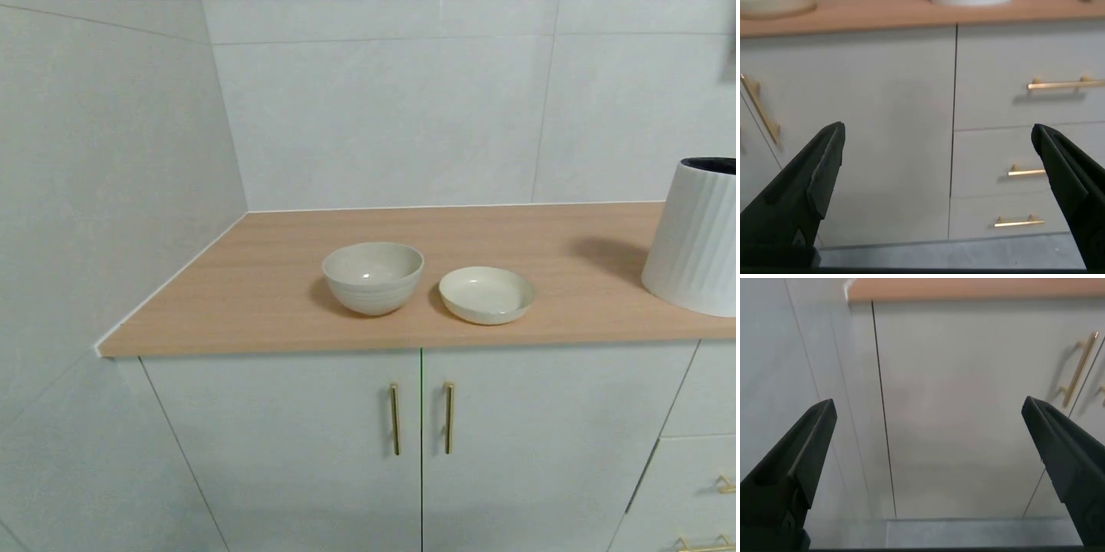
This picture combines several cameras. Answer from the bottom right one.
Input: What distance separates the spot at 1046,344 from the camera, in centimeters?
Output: 43.0 centimeters
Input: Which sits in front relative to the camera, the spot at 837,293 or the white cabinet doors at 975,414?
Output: the spot at 837,293
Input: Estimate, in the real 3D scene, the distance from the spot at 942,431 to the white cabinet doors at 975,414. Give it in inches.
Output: 3.0 inches
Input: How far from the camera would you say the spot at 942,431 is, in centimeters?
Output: 53.6 centimeters
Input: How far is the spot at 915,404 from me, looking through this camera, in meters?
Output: 0.486 meters
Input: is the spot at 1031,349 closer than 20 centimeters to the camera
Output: no
